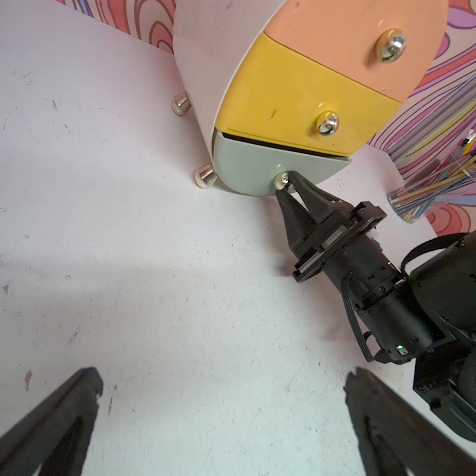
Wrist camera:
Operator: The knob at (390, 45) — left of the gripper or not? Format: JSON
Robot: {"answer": false}
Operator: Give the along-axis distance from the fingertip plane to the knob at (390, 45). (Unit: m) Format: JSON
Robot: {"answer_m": 0.189}
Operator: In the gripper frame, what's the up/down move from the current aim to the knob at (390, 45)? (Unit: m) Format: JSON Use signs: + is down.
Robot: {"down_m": -0.117}
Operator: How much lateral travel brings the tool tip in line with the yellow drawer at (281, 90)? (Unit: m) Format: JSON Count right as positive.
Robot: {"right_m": 0.051}
